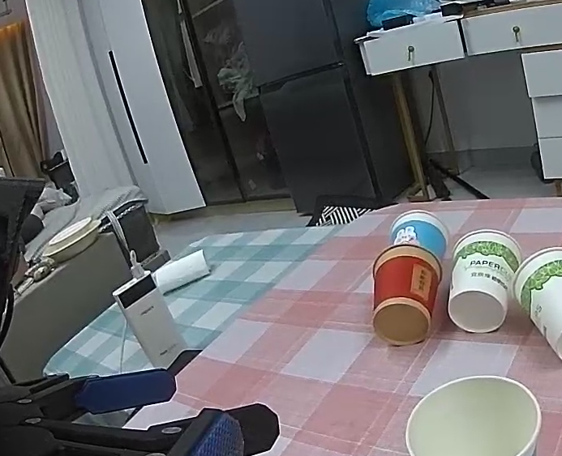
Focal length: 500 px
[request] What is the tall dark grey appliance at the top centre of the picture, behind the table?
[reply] A refrigerator
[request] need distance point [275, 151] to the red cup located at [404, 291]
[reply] Approximately 7.1 feet
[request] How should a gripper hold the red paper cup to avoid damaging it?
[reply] Gently, without crushing its sides
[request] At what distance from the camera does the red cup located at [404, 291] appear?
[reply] Approximately 1.5 feet
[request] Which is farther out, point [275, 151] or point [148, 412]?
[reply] Point [275, 151]
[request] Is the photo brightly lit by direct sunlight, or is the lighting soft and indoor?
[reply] Soft indoor lighting
